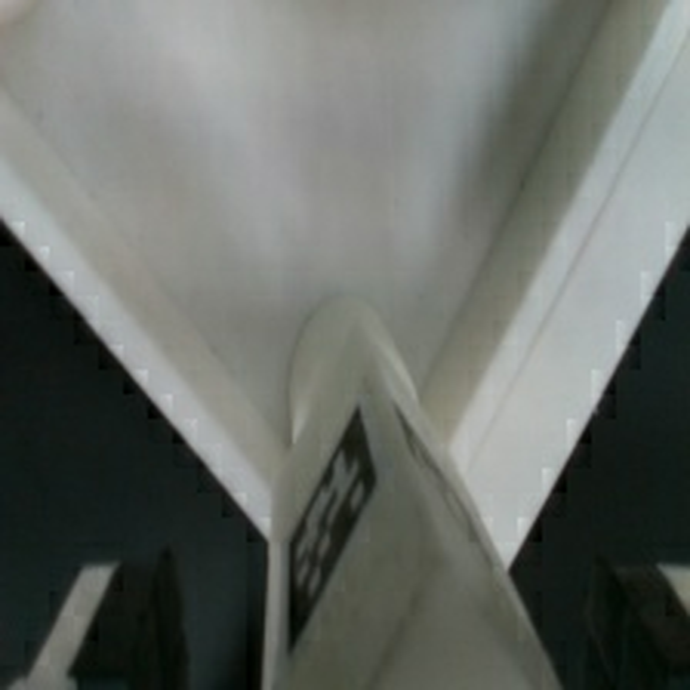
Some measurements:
Operator: how far away is the spot at pixel column 238, row 636 from the camera in this shot
I need it in inches. Leave out the unit.
Robot: 6.3
Operator: How far does the spot at pixel column 118, row 543 lie from the point of view of this shot, in inches? Leave out the unit.
Robot: 5.9
Operator: Identify whichever of the spot at pixel column 497, row 109 and the leg located at column 358, row 509 lies farther from the camera.
Robot: spot at pixel column 497, row 109
Operator: Give the depth of the spot at pixel column 324, row 315 relative to the camera. I need it in inches. Leave out the unit.
Robot: 5.4
